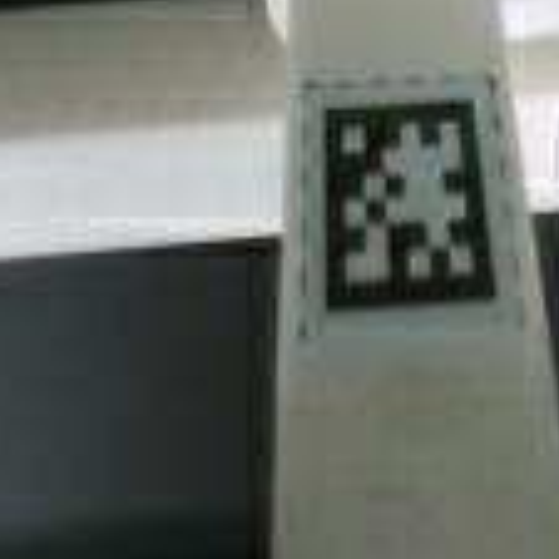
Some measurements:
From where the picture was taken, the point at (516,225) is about 84 mm away.
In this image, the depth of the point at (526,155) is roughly 179 mm.
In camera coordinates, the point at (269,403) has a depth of 269 mm.
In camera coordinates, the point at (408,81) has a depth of 94 mm.
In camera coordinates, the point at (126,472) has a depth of 290 mm.
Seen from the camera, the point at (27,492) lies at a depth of 298 mm.
